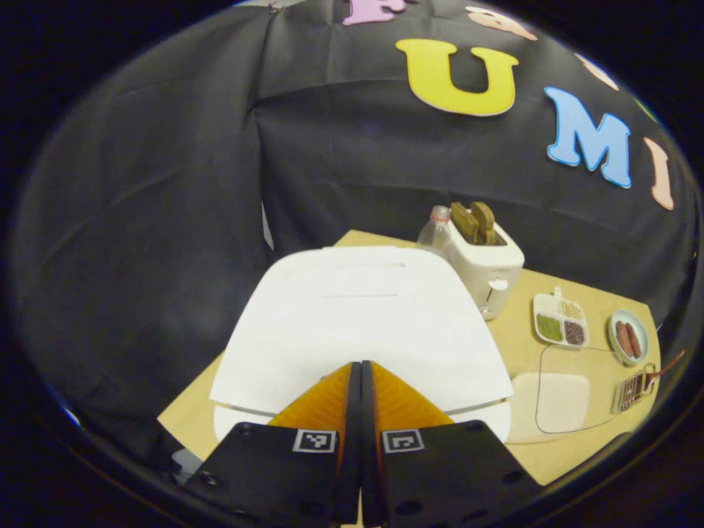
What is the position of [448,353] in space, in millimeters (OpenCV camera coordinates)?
(87, 93, 185)

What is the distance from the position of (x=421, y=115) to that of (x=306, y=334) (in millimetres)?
677

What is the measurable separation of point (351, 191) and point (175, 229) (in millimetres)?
594

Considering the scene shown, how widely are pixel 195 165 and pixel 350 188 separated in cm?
52.8

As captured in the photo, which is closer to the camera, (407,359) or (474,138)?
(407,359)

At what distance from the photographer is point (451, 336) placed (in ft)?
0.663

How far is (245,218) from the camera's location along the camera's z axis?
31.43 inches

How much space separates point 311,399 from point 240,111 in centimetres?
93.8

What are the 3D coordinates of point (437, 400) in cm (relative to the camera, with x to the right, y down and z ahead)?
(6.6, 12.2, 14.6)

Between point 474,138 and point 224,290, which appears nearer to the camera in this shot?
point 474,138

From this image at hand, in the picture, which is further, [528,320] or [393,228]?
[393,228]

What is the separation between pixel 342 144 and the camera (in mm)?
648

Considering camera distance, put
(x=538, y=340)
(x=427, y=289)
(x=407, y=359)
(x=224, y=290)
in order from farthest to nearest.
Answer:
(x=224, y=290)
(x=538, y=340)
(x=427, y=289)
(x=407, y=359)

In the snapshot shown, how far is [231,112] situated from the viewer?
0.566 m

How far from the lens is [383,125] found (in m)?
0.573

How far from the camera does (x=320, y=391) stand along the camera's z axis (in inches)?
4.46

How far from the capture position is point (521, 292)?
0.502 meters

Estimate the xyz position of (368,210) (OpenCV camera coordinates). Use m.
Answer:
(0.055, -0.203, 0.766)

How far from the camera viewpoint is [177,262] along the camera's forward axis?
600mm

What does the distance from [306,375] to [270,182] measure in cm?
84.9

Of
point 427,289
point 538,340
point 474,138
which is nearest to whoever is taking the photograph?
point 427,289

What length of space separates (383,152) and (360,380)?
68.5 centimetres

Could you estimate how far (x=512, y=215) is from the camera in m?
0.588
